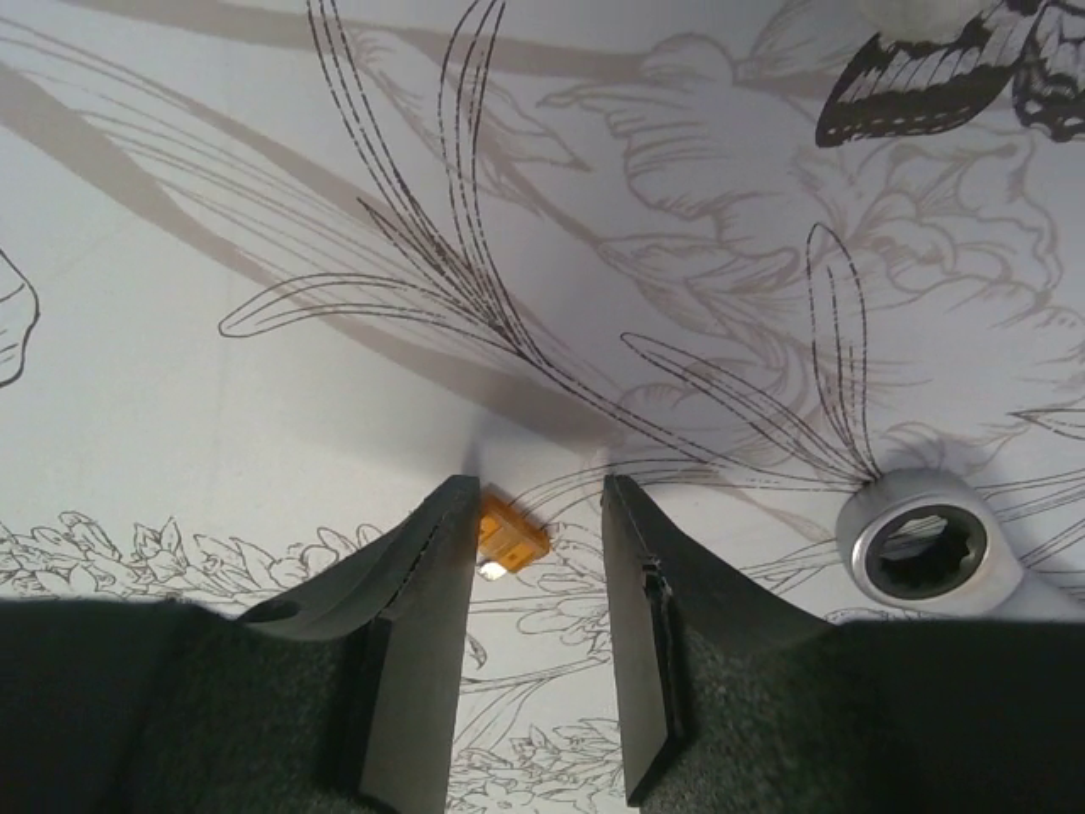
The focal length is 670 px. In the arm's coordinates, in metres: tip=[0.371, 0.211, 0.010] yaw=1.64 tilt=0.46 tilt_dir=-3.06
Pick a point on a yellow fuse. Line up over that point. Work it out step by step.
Yellow fuse: at (511, 543)
Going straight down, the gripper lands at: (523, 484)
Offset right in the picture ≈ -0.003 m
Offset up in the picture ≈ -0.015 m
Picture right, in the arm's axes = (cos(yaw), sin(yaw)) = (cos(1.64), sin(1.64)) = (-0.069, 0.998)
Picture up, in the arm's axes = (-sin(yaw), cos(yaw)) = (-0.998, -0.069)
Move = offset right × picture right + offset up × picture up = -0.003 × (-0.069, 0.998) + (-0.015) × (-0.998, -0.069) = (0.015, -0.002) m
Goal = tip + move = (0.371, 0.211) + (0.015, -0.002) = (0.386, 0.209) m
Length of the move = √(0.015² + (-0.002)²) = 0.015 m
Lined up to begin with (within 0.02 m)? 0.015 < 0.02, so yes
